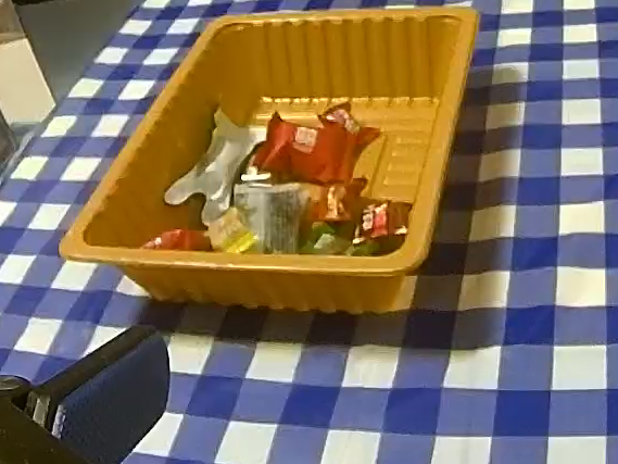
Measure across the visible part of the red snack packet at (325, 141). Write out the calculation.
True size ≈ 7.1 cm
Opposite edges: (266, 133), (364, 147)
Size in the image = √((364 − 266)² + (147 − 133)²) = 99 px
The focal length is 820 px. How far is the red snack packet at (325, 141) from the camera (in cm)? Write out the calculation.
Distance = focal length × true size ÷ size in the image = 820 × 7.1 ÷ 99 = 58.8 cm
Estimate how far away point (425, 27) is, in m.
0.608
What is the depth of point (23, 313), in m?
0.488
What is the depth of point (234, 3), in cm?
81.4
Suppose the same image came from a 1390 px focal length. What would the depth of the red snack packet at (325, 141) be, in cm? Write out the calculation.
Distance = focal length × true size ÷ size in the image = 1390 × 7.1 ÷ 99 = 99.7 cm
